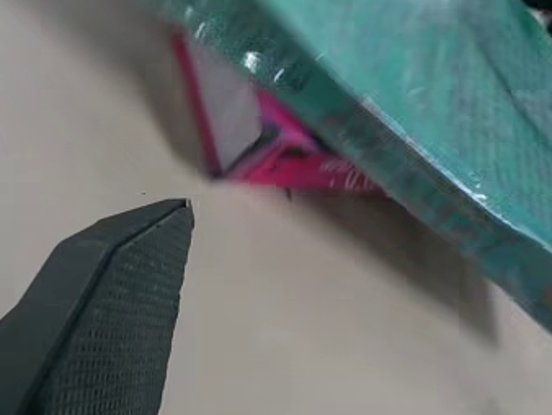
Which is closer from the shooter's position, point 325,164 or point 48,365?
point 48,365

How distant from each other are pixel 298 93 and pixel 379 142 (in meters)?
0.028

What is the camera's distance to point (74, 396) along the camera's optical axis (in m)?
0.067

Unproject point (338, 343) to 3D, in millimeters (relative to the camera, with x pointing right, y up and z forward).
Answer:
(19, -41, 198)

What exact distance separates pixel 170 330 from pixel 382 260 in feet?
0.481

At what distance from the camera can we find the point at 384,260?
235 millimetres

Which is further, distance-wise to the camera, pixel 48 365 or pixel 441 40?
pixel 441 40

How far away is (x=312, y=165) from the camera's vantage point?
209mm

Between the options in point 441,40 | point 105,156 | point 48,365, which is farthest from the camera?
point 441,40

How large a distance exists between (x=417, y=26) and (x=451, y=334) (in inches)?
4.55

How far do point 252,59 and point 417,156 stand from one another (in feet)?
0.183

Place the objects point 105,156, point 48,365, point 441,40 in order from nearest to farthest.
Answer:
point 48,365
point 105,156
point 441,40

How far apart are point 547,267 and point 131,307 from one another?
0.173 meters

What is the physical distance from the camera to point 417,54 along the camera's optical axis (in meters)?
0.211

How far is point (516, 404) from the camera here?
0.252 meters

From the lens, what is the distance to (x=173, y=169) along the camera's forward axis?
0.603 ft

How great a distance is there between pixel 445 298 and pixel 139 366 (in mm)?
188

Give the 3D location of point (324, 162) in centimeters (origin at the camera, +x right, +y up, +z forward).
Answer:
(1.6, 1.5, 21.1)

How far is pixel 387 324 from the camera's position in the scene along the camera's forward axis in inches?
8.59

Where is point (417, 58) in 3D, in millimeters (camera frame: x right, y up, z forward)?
(47, 50, 211)

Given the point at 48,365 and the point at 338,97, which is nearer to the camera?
the point at 48,365

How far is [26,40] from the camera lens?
16.7 cm

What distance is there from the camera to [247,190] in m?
0.200
